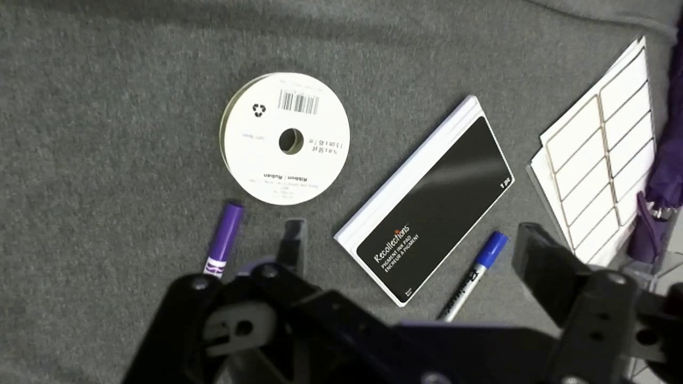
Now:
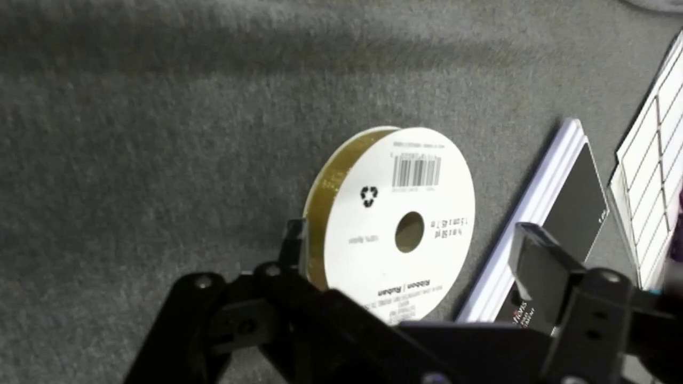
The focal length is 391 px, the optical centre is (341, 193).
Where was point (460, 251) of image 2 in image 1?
[335, 165]
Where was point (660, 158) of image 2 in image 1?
[607, 153]
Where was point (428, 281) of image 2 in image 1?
[305, 179]
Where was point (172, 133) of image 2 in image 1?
[142, 53]
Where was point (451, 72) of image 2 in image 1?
[349, 44]
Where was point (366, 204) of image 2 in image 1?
[256, 114]
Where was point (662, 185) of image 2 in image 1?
[611, 180]
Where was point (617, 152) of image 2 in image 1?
[540, 136]
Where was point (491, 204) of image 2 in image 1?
[386, 148]
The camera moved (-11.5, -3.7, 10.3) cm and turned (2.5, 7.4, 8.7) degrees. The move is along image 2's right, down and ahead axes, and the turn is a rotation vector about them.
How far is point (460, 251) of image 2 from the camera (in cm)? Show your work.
Same point in image 1: (335, 165)
Lens distortion: small
Corrected for the turn = (335, 165) rotated by (-2.5, -7.4, -8.7) degrees = (281, 187)
Shift in x = 281 - 460 = -179 px
Pixels from centre = 281 - 341 = -60 px
Depth = (focal length * move right - pixels from centre * move ahead) / shift = (391 * (-11.5) - (-60) * 10.3) / (-179) = (-4496.5 - (-618)) / (-179) = -3878.5 / (-179) = 21.7 cm
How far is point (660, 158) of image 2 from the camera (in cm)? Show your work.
Same point in image 1: (607, 153)
Lens distortion: small
Corrected for the turn = (607, 153) rotated by (-2.5, -7.4, -8.7) degrees = (531, 139)
Shift in x = 531 - 660 = -129 px
Pixels from centre = 531 - 341 = 190 px
Depth = (focal length * move right - pixels from centre * move ahead) / shift = (391 * (-11.5) - 190 * 10.3) / (-129) = (-4496.5 - 1957) / (-129) = -6453.5 / (-129) = 50.0 cm
